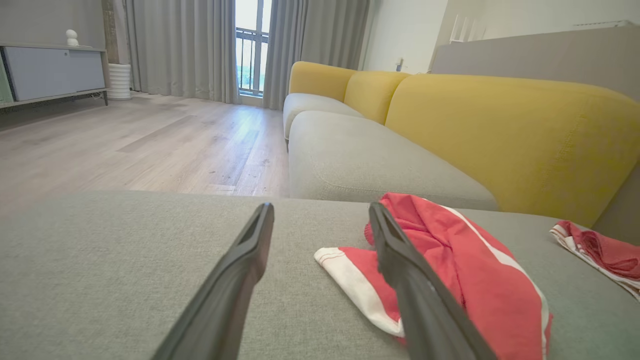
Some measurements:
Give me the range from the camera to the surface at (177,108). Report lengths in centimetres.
The depth is 255.5 centimetres.
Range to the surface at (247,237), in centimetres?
I'd say 8.2 centimetres.
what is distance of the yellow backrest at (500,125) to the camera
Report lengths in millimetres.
The yellow backrest at (500,125) sits about 769 millimetres away.
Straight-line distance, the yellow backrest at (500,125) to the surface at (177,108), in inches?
Around 111.5 inches, point to point.
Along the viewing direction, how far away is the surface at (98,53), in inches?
Estimated at 80.3 inches.
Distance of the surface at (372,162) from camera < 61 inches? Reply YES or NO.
YES
